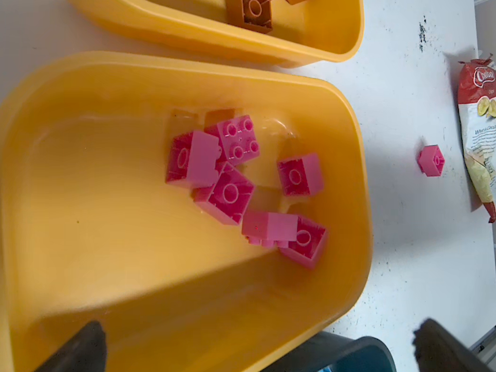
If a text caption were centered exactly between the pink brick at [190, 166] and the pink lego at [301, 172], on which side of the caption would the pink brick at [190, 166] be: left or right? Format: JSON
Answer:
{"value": "left"}
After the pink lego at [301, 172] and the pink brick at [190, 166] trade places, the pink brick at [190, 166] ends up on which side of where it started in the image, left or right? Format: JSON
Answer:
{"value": "right"}
